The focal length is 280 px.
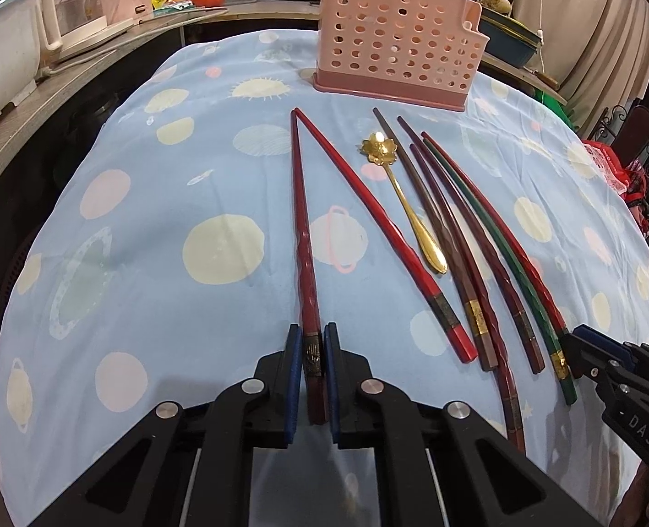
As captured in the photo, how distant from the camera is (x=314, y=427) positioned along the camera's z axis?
4.05 inches

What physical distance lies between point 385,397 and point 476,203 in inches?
6.78

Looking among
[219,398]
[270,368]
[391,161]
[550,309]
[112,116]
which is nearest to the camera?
[219,398]

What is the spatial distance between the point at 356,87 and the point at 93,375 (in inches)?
12.79

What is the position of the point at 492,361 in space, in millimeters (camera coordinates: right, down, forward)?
(88, 51, 122)

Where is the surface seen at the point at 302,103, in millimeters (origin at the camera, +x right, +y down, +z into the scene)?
(-20, -152, 237)

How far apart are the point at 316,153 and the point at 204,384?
168mm

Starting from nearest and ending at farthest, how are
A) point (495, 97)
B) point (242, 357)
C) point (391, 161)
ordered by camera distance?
point (242, 357), point (391, 161), point (495, 97)

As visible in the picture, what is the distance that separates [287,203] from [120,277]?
109mm

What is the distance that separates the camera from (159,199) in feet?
0.517

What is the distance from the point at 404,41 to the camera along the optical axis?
0.207m

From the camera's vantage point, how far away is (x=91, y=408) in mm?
86

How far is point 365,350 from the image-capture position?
0.125 m

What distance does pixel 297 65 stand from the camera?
0.989 feet

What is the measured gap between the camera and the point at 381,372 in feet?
0.393

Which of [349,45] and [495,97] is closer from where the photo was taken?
[349,45]

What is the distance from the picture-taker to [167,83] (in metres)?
0.251

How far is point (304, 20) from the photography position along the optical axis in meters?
0.466

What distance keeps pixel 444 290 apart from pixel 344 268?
57mm

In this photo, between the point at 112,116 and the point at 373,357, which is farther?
the point at 112,116

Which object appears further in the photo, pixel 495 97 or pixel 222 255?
pixel 495 97

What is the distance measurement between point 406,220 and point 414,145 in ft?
0.279

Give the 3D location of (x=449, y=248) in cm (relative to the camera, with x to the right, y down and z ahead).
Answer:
(7.6, -0.9, 15.9)
